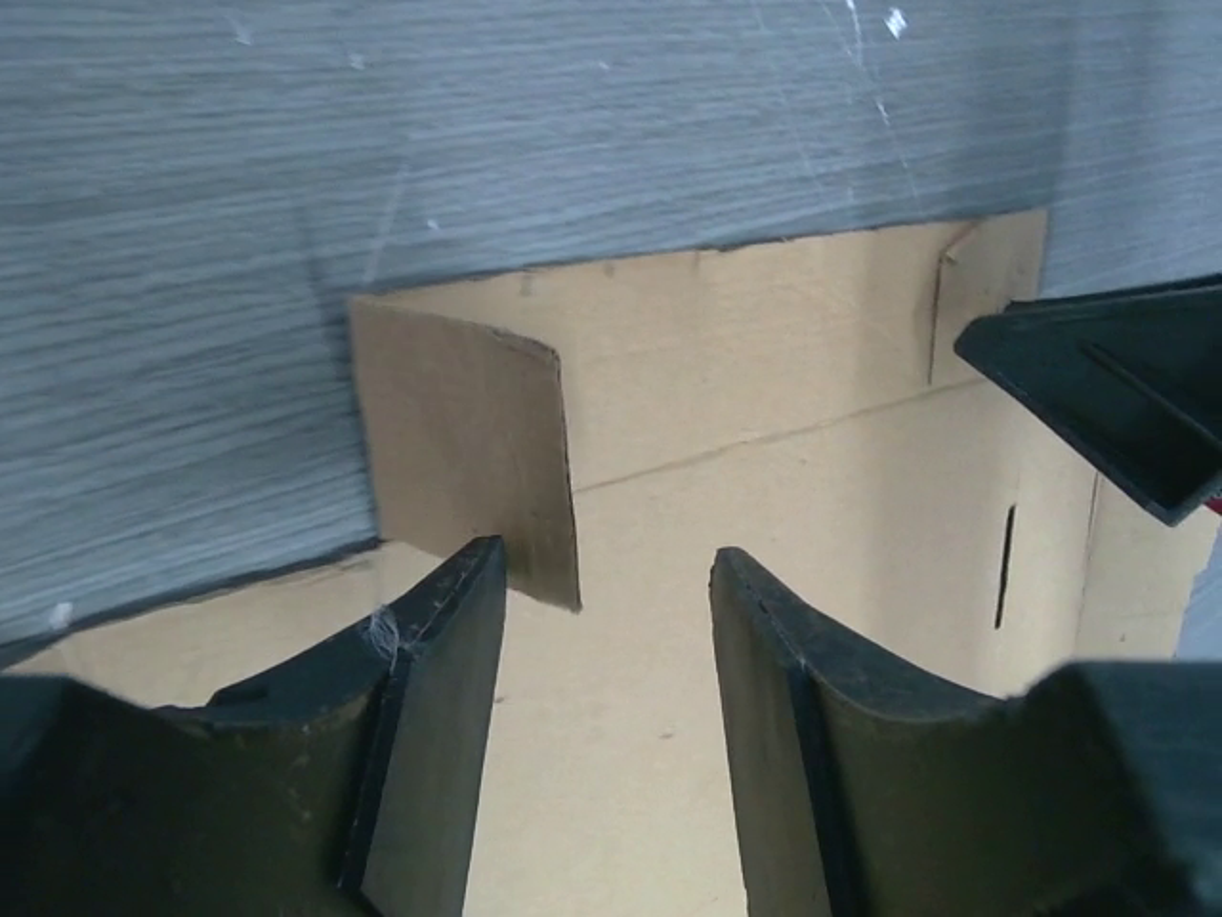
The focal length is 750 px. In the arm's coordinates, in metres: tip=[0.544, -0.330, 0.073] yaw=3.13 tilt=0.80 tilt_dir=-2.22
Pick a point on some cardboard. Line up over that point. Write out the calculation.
Cardboard: at (461, 396)
Going straight down, the gripper lands at: (499, 483)
Gap right in the image ~ -0.022 m
Gap up in the image ~ 0.031 m
Image right, in the arm's axes = (cos(yaw), sin(yaw)) = (cos(3.13), sin(3.13)) = (-1.000, 0.012)
Image up, in the arm's axes = (-sin(yaw), cos(yaw)) = (-0.012, -1.000)
Move = gap right * image right + gap up * image up = -0.022 * (-1.000, 0.012) + 0.031 * (-0.012, -1.000) = (0.022, -0.031) m
New position = tip + move = (0.544, -0.330) + (0.022, -0.031) = (0.566, -0.361) m
Length of the move = sqrt(0.022**2 + (-0.031)**2) = 0.038 m
Lined up already (within 0.02 m)? 0.038 >= 0.02, so no
